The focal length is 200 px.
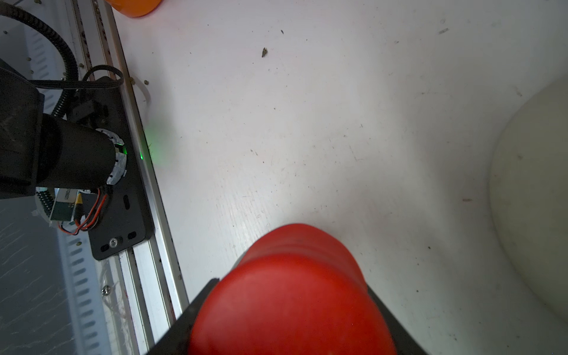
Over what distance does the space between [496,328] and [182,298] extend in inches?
11.31

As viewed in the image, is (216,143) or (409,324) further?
(216,143)

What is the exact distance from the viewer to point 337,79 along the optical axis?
21.2cm

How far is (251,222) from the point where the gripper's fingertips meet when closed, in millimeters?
118

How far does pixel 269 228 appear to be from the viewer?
205 millimetres

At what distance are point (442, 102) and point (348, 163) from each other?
10.5cm

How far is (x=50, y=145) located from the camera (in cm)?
17.0

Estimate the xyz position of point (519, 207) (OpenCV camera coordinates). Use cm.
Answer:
(18.1, 2.3, 15.3)

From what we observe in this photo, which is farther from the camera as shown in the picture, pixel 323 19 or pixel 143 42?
pixel 143 42

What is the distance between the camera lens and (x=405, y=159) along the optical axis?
0.630 feet

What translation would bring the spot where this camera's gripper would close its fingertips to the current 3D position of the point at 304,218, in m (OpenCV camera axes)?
(0.019, -0.010, 0.104)

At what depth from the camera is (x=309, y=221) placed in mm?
199

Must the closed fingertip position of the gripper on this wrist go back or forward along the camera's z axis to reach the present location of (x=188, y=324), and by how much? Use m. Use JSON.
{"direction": "back", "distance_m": 0.024}

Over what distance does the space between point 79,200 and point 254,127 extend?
221mm

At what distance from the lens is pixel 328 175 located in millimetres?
201

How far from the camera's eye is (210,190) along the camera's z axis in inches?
8.63

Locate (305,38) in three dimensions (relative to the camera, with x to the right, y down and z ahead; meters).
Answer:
(0.023, -0.144, 0.224)

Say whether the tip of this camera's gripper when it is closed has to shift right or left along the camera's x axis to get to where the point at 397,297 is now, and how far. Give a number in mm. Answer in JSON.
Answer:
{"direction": "right", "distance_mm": 100}

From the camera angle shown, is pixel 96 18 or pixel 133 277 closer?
pixel 133 277

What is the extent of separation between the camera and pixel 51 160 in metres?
0.171

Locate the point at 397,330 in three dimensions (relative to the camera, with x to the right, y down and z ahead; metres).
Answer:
(0.036, 0.046, 0.063)

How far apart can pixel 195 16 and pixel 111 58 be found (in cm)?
13.2

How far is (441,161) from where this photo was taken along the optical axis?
187 millimetres

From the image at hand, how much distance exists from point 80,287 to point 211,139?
0.216m

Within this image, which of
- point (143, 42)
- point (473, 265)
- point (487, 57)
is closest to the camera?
point (473, 265)

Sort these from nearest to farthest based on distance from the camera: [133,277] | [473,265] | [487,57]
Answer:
[473,265]
[487,57]
[133,277]

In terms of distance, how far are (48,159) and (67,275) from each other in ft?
0.471
